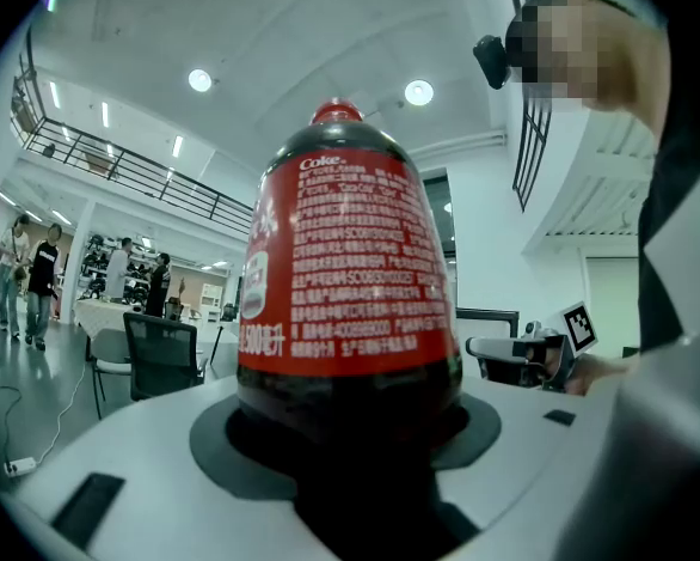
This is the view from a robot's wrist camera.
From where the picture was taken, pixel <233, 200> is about 381 cm away.
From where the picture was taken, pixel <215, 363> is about 241 cm away.
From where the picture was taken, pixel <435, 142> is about 318 cm away.
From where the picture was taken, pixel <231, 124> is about 288 cm away.
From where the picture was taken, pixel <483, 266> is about 268 cm away.
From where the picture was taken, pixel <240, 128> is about 305 cm away.
